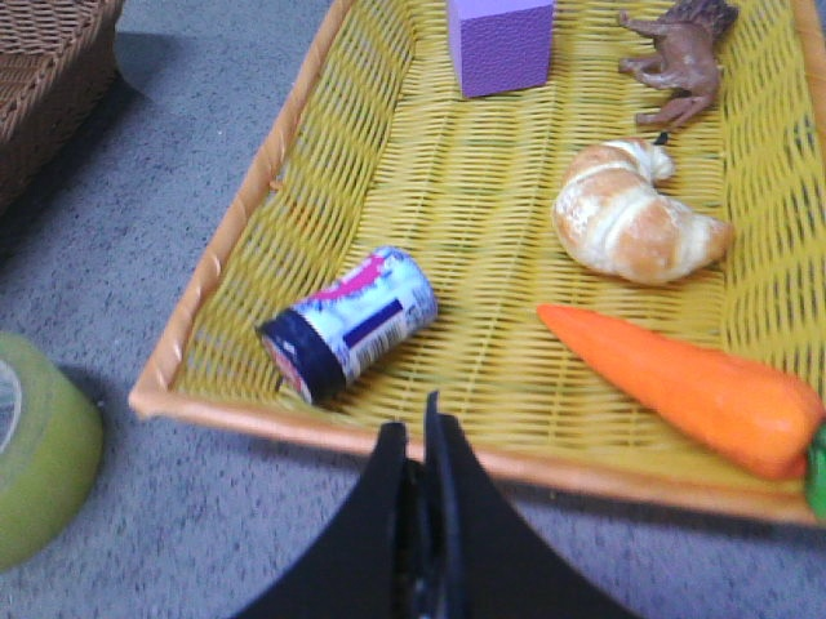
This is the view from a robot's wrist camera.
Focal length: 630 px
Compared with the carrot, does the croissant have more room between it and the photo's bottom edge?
yes
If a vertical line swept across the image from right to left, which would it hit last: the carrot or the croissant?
the croissant
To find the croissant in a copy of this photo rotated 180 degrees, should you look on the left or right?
left
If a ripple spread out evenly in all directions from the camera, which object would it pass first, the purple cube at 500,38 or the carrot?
the carrot
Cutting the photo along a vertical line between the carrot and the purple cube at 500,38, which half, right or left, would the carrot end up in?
right
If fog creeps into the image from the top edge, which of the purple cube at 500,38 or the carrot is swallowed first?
the purple cube
